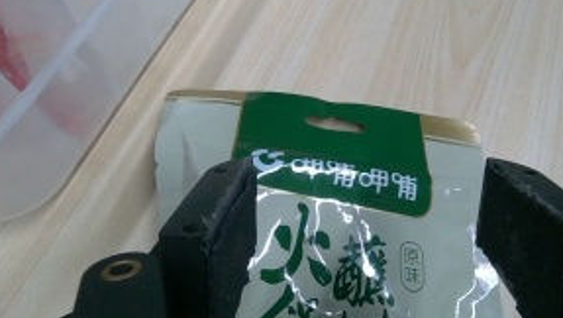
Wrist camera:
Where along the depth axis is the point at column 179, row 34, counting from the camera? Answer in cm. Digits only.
19.5
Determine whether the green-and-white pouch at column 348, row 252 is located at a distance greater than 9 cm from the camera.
Yep
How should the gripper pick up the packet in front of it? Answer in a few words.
Gently pinch it by both sides.
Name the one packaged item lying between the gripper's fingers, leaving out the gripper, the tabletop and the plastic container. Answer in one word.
Pouch
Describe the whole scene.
A pale packet with a green label and Chinese writing lies on a light wood-grain surface, between two black gripper fingers. Part of a translucent plastic container, with something reddish showing through it, is in the upper left.
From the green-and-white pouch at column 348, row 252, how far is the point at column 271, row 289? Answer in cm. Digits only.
2.8
